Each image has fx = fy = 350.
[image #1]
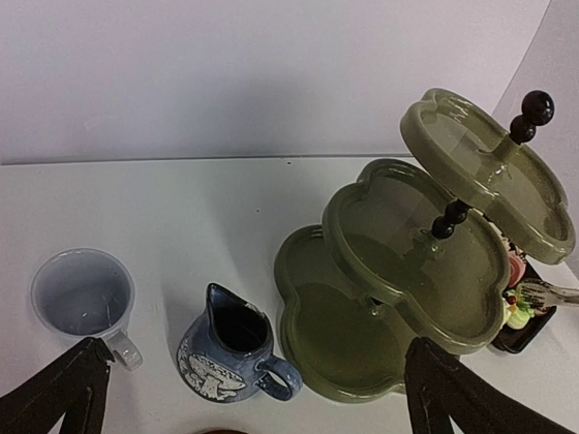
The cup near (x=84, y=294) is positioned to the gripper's left.
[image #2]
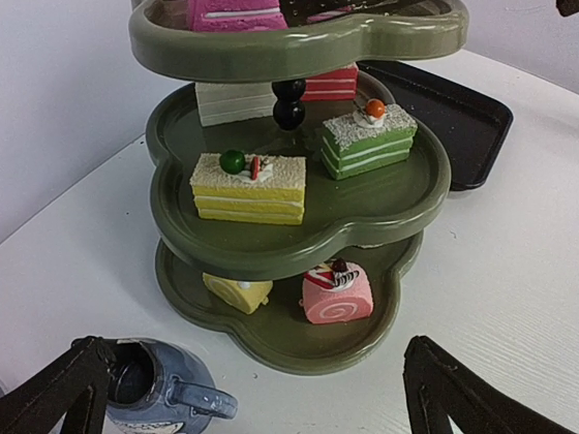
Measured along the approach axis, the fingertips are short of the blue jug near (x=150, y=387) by 5.8 cm.
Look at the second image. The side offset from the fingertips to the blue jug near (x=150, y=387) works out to 7.1 cm to the left.
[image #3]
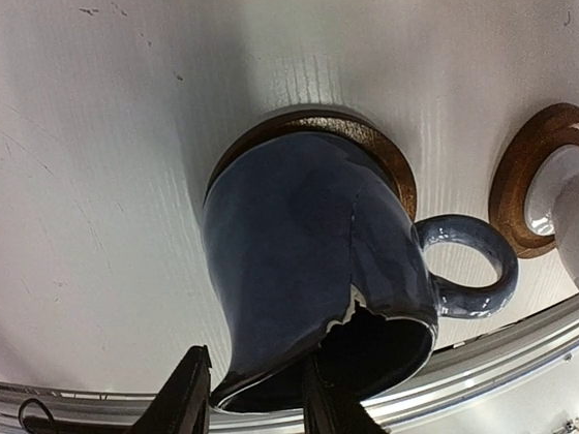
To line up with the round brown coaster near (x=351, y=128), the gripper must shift right.
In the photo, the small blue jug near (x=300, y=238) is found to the right of the gripper.
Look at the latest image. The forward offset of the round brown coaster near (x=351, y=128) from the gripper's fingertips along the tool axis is 9.0 cm.
